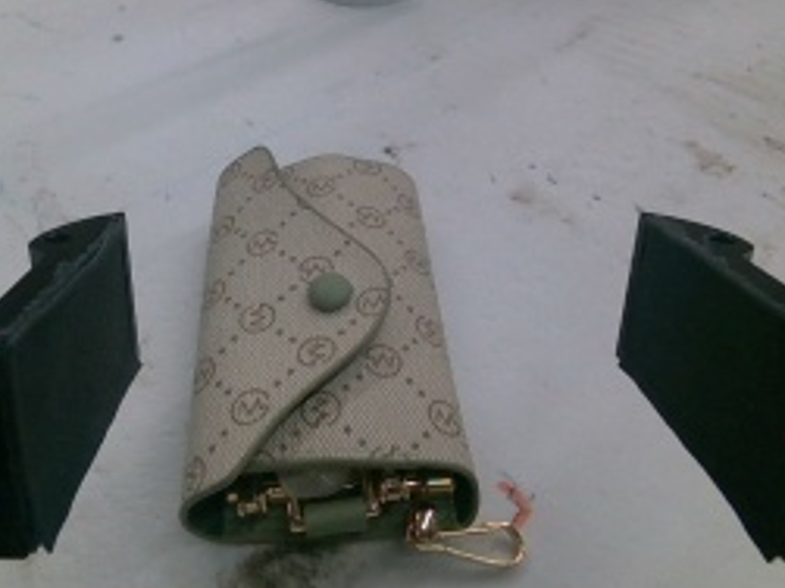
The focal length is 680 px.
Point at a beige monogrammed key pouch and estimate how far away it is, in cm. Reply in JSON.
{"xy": [329, 458], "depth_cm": 13.6}
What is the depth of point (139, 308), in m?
0.200
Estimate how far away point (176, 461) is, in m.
0.163
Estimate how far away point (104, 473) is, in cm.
16.1
